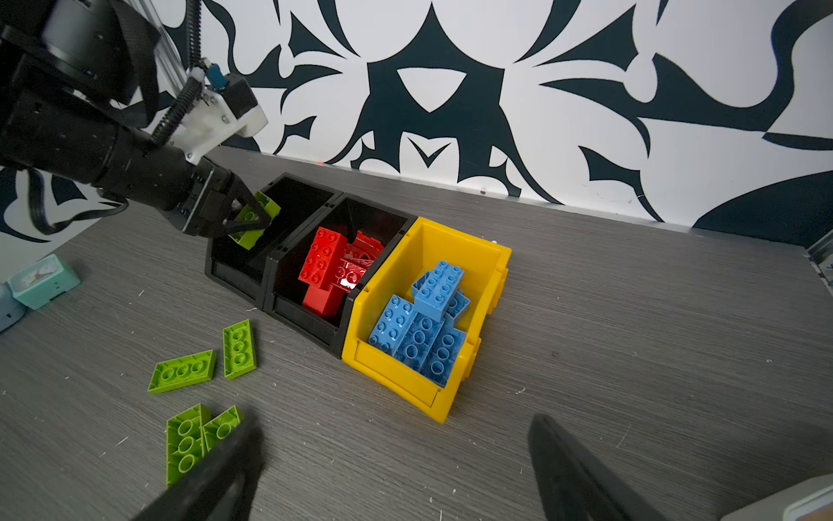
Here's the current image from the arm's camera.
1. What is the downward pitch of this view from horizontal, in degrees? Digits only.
46
